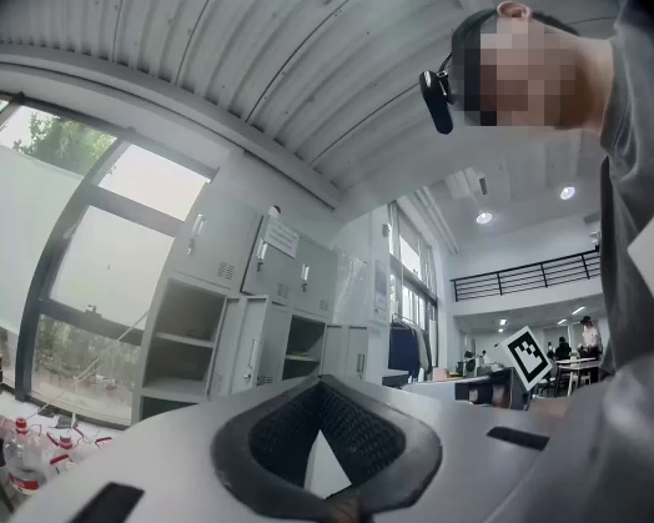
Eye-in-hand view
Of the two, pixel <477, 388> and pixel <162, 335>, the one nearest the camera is pixel <477, 388>.
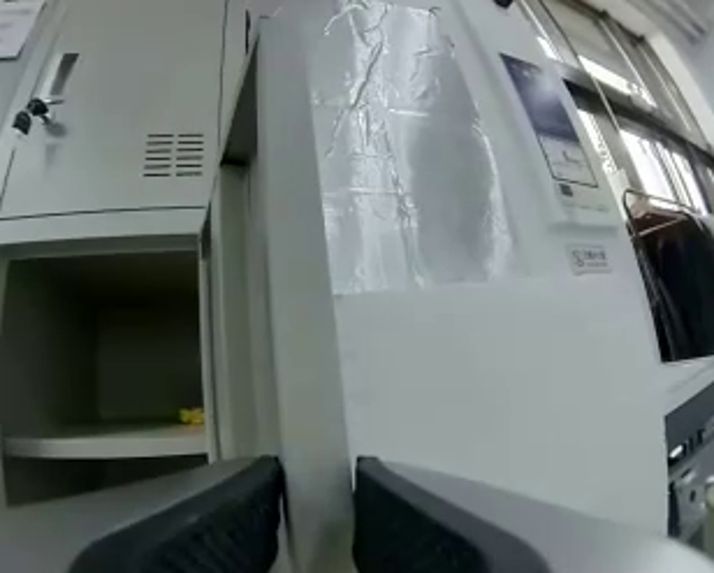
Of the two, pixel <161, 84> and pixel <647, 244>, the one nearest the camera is pixel <161, 84>.
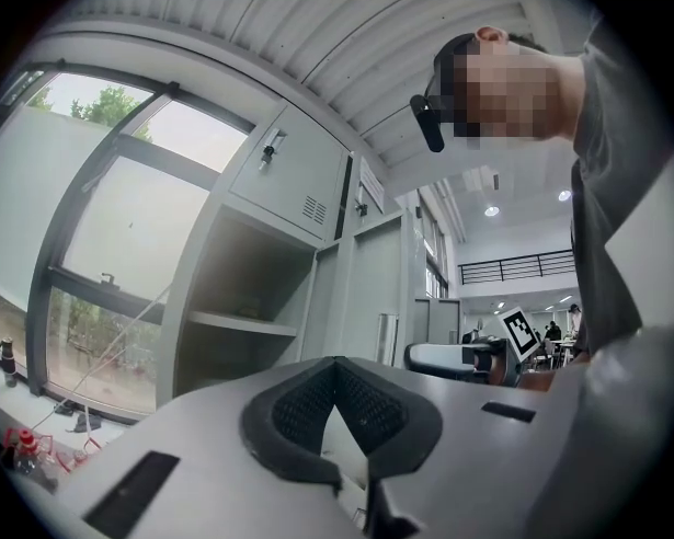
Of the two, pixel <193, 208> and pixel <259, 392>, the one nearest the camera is pixel <259, 392>.
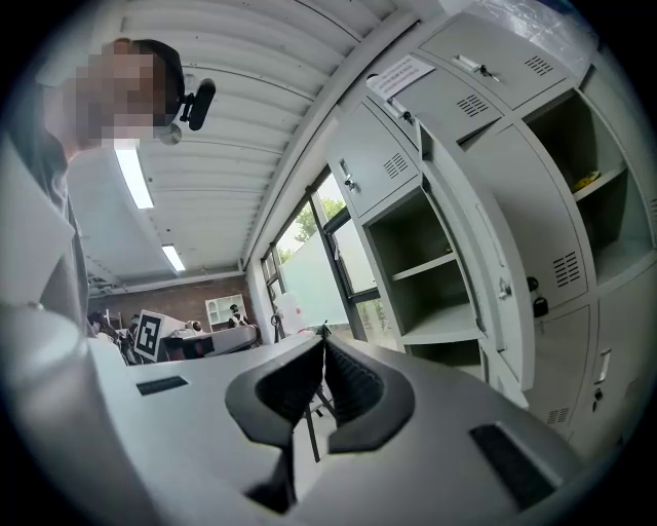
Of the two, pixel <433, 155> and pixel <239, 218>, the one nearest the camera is pixel <433, 155>.
